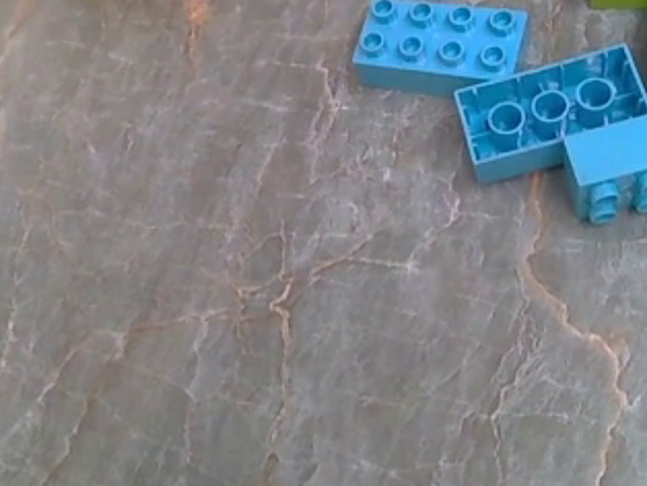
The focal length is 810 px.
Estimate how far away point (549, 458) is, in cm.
26.5
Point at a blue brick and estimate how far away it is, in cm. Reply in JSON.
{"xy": [421, 46], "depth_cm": 31.4}
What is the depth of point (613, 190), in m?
0.267
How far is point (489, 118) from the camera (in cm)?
29.6
